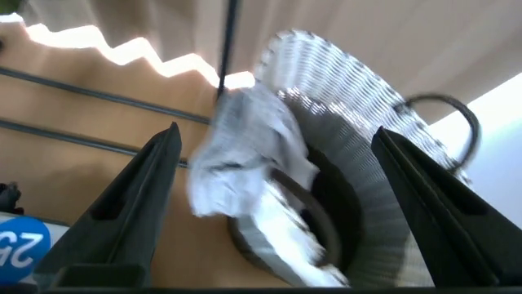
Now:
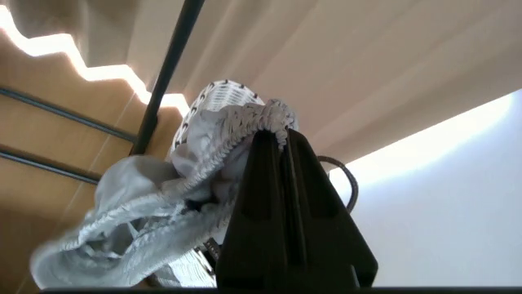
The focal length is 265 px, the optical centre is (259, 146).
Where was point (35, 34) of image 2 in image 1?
[117, 43]
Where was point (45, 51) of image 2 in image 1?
[127, 57]
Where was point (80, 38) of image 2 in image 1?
[153, 38]
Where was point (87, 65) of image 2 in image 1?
[162, 60]
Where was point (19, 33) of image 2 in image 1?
[106, 46]
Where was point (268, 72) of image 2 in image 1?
[338, 25]
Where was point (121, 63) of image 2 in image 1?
[191, 52]
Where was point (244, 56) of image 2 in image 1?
[308, 13]
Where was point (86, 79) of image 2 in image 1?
[163, 75]
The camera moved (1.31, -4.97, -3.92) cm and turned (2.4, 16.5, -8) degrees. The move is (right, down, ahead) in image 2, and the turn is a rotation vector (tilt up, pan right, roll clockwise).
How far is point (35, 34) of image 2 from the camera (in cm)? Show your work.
Same point in image 1: (117, 43)
Lens distortion: too large to triangulate
Depth: about 67.5 cm
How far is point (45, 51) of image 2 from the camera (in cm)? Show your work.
Same point in image 1: (127, 57)
Lens distortion: small
Corrected for the turn = (127, 57) rotated by (-2.4, -16.5, 8) degrees = (33, 25)
Disparity in y = 25 - 51 = -26 px
Pixels from centre = 25 - 146 = -121 px
Depth = (focal length * move down - pixels from centre * move ahead) / disparity = (265 * (-4.97) - (-121) * (-3.92)) / (-26) = (-1317.05 - 474.32) / (-26) = -1791.37 / (-26) = 68.9 cm
